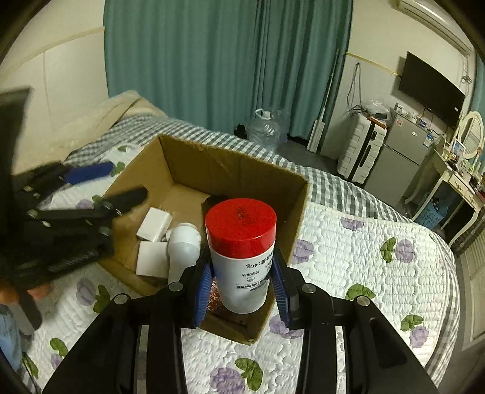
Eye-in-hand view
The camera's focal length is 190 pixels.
### To bring the camera into contact with one of the red cap at (241, 226) or the white bottle at (184, 242), which needs more travel?
the white bottle

### Switching sharp focus from the red cap at (241, 226) to the white bottle at (184, 242), should the focus distance move nearer or farther?
farther

